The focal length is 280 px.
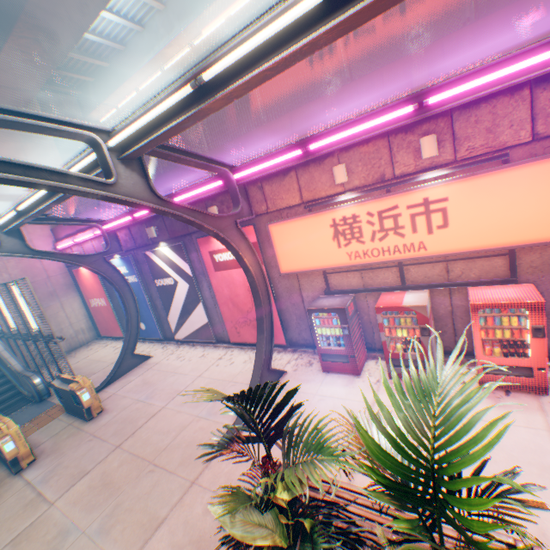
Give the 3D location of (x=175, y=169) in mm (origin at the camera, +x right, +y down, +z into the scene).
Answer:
(-3530, -3744, 9781)

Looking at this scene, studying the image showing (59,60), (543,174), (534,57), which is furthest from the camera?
(59,60)

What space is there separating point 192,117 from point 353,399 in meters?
6.73

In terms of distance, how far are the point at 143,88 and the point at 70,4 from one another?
653 centimetres

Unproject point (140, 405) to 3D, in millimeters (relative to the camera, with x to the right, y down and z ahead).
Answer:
(-4375, 4235, 8945)

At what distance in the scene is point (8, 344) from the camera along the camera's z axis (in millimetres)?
14109

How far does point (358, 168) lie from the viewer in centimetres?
674

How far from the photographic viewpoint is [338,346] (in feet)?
25.4

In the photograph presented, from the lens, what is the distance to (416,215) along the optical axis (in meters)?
6.24

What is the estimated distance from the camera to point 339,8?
2697mm

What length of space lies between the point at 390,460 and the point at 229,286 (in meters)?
8.43

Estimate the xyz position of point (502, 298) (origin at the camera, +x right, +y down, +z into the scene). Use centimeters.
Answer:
(450, 47, 544)

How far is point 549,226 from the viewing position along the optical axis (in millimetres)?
5199

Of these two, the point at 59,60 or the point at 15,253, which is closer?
the point at 15,253

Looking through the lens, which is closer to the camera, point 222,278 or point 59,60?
point 222,278

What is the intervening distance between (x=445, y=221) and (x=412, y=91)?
2825mm

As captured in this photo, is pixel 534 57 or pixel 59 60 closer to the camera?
pixel 534 57

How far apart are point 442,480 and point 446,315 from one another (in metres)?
5.76

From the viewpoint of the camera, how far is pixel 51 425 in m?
9.17

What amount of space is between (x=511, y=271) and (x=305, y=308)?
5.22 meters

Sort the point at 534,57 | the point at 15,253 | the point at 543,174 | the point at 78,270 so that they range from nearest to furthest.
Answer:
the point at 534,57
the point at 543,174
the point at 15,253
the point at 78,270

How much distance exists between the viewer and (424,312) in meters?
6.10

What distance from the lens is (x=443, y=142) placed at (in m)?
5.76
